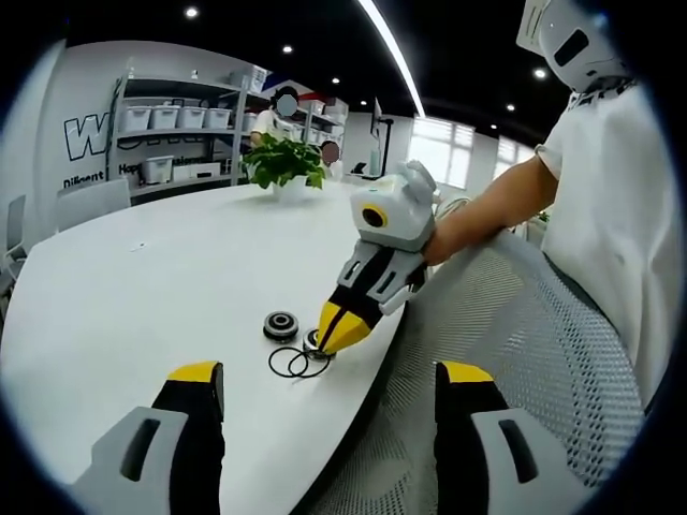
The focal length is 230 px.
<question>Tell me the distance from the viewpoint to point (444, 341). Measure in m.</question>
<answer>0.216 m or so.</answer>
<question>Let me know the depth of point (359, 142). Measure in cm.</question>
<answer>Point (359, 142) sits about 546.9 cm away.</answer>
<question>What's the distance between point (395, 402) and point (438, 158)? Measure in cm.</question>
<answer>Around 611.7 cm.</answer>
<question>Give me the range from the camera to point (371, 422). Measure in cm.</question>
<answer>Looks like 18.9 cm.</answer>
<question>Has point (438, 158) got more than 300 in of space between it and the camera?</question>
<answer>no</answer>
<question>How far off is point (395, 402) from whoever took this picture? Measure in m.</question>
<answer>Somewhere near 0.196 m.</answer>
